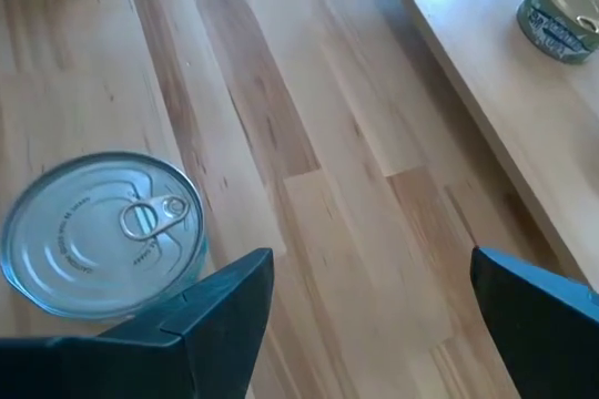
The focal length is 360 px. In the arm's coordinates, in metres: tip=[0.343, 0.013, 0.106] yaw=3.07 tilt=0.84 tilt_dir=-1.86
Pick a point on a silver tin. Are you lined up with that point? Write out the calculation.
Silver tin: at (102, 232)
Going straight down, the gripper lands at: (313, 316)
Error right in the picture ≈ -0.110 m
Error up in the picture ≈ 0.030 m
Picture right, in the arm's axes = (cos(yaw), sin(yaw)) = (cos(3.07), sin(3.07)) = (-0.997, 0.072)
Picture up, in the arm's axes = (-sin(yaw), cos(yaw)) = (-0.072, -0.997)
Move = error right * picture right + error up * picture up = -0.110 * (-0.997, 0.072) + 0.030 * (-0.072, -0.997) = (0.108, -0.038) m
Target = tip + move = (0.343, 0.013) + (0.108, -0.038) = (0.451, -0.025) m
Distance to move = sqrt(0.108^2 + (-0.038)^2) = 0.114 m
Lined up (within 0.02 m)? 0.114 >= 0.02, so no
